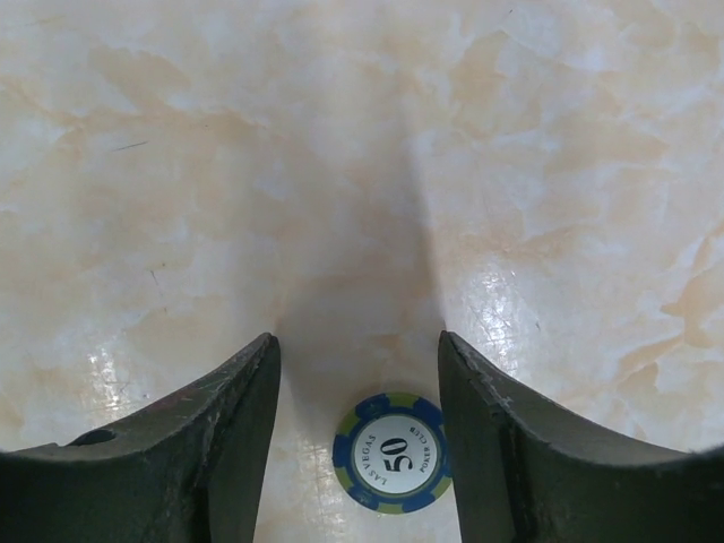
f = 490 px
What's the camera's distance to the spot at (631, 414)?
a: 98 mm b: 367 mm c: 153 mm d: 237 mm
Answer: c
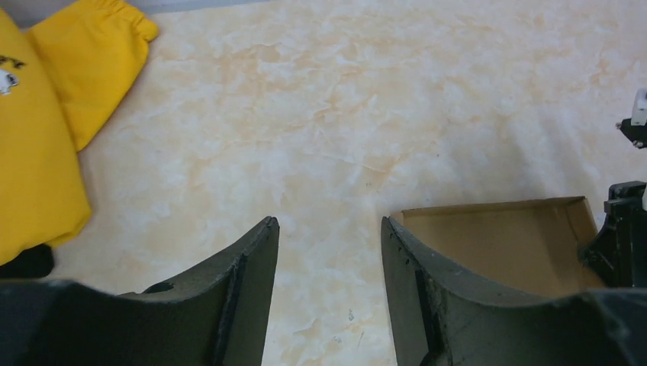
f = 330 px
What's the camera's distance to the spot at (620, 30)?
a: 433 mm b: 848 mm
Answer: a
